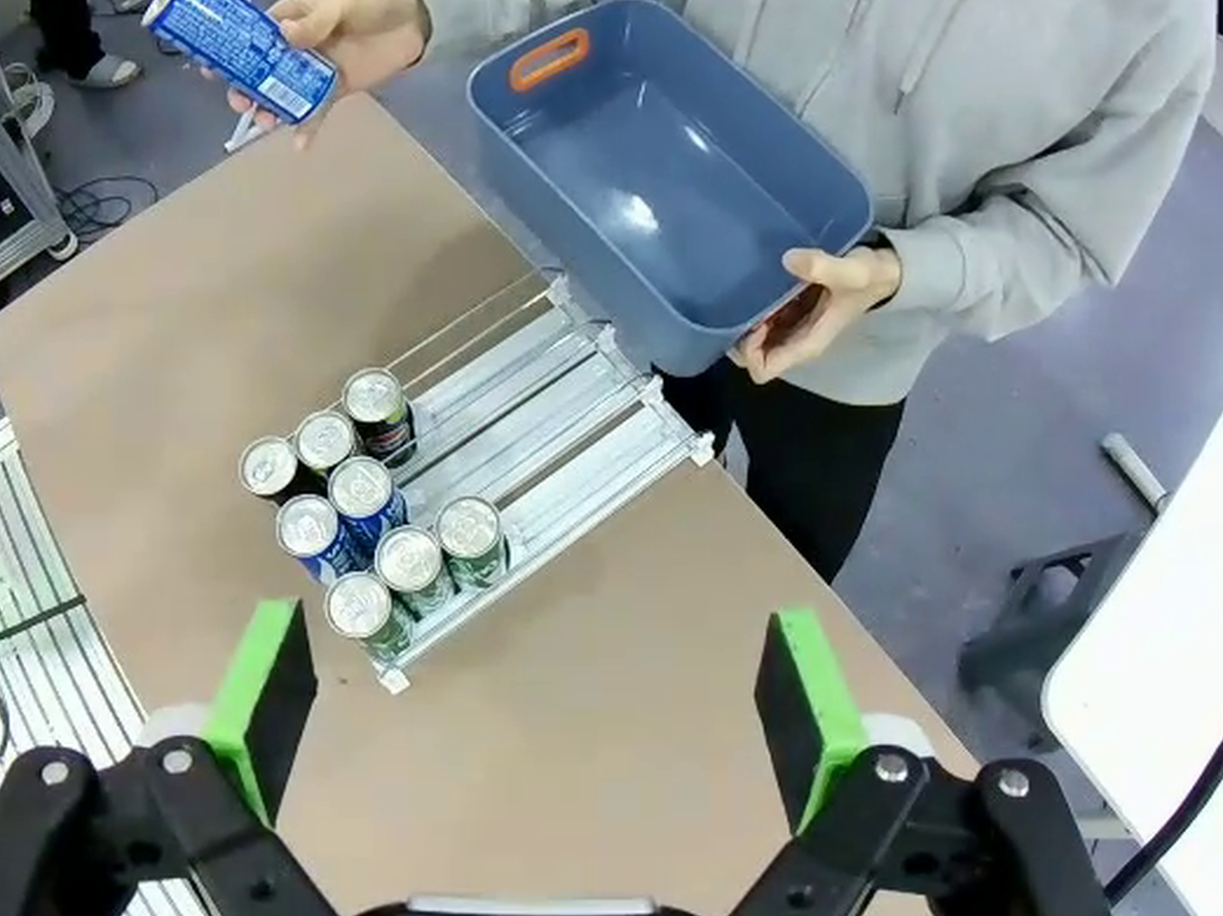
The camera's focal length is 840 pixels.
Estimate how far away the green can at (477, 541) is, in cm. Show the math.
Physical span ≈ 5.1 cm
Edge pixels: (443, 553), (505, 532)
Apparent span = √((505 - 443)² + (553 - 532)²) = 65 px
Distance = focal length × physical span / apparent span = 840 × 5.1 / 65 = 65.9 cm
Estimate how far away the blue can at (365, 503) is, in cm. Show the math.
Physical span ≈ 5.1 cm
Edge pixels: (342, 519), (395, 485)
Apparent span = √((395 - 342)² + (519 - 485)²) = 63 px
Distance = focal length × physical span / apparent span = 840 × 5.1 / 63 = 68.0 cm
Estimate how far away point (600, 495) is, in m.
0.793
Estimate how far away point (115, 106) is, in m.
2.275
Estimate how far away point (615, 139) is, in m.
0.672
